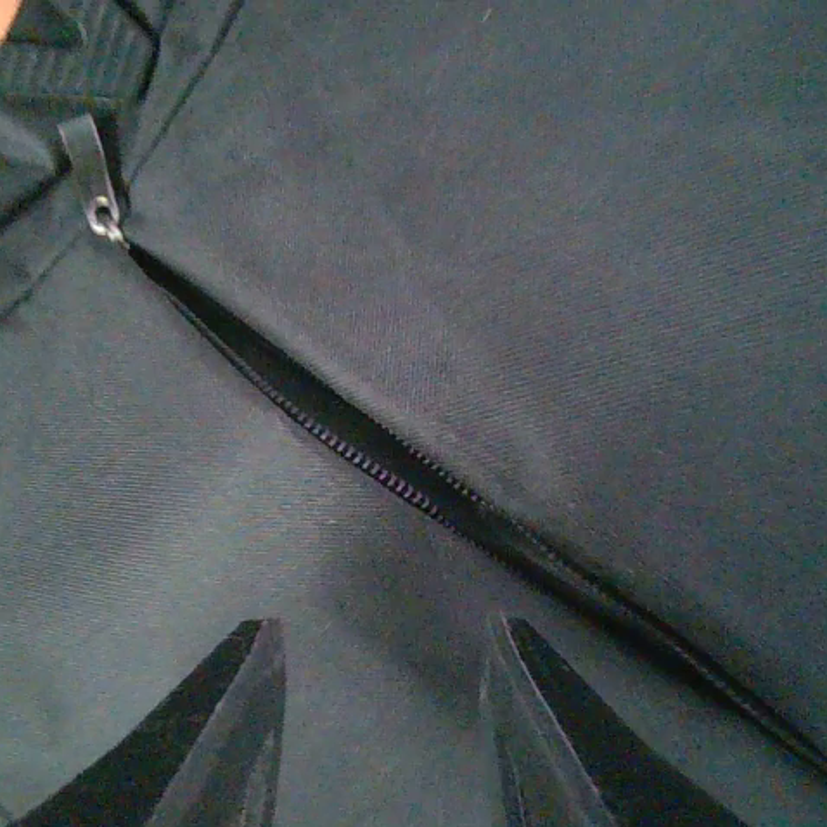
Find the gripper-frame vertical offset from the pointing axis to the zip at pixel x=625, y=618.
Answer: Shift 4 centimeters down.
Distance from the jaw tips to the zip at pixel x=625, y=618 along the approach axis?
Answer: 5 centimeters in the pointing direction.
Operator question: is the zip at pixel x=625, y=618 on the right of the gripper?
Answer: yep
